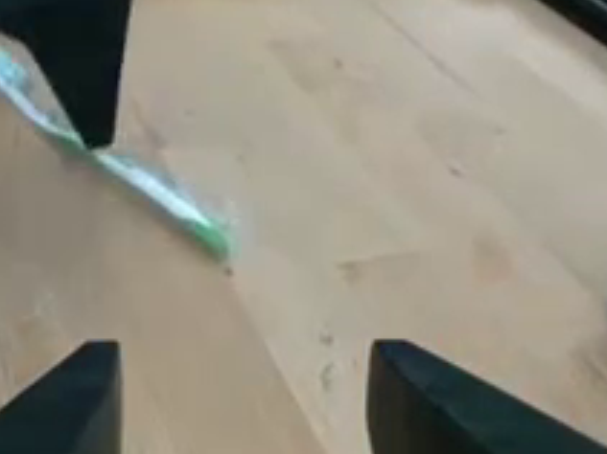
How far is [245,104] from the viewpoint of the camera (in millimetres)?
478

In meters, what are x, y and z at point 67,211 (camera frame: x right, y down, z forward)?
(-0.101, -0.007, 0.385)

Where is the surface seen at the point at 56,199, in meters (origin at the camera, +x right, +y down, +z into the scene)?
(-0.108, -0.012, 0.391)

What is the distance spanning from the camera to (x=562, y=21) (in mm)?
620

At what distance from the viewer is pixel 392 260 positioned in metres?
0.39

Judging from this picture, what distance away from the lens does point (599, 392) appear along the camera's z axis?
351mm

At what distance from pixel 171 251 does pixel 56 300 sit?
5.5 centimetres

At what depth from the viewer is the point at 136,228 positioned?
0.38 m

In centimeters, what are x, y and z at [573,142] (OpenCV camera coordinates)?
(13.2, -4.3, 49.4)

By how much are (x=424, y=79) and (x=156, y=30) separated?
154 mm

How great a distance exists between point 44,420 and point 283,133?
1.274ft

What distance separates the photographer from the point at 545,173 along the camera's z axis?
46.7 cm

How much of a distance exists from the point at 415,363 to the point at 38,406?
40 millimetres

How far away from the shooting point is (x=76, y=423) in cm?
7.9

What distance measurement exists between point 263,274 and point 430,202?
98mm

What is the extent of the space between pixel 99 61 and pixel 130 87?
5.23 inches

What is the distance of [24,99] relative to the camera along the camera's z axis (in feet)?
1.48

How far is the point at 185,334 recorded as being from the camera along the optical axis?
338 millimetres
